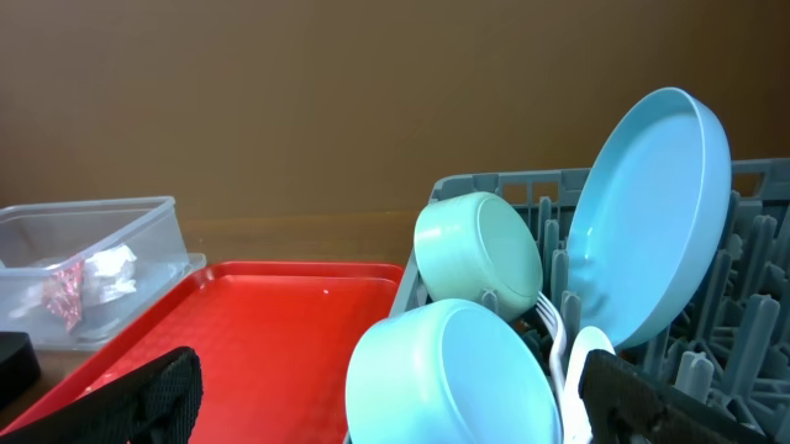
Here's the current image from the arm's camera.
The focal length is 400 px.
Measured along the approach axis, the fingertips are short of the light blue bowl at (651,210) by 8 in.
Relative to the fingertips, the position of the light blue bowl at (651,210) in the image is higher.
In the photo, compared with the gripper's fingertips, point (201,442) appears lower.
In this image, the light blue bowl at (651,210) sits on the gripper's right.
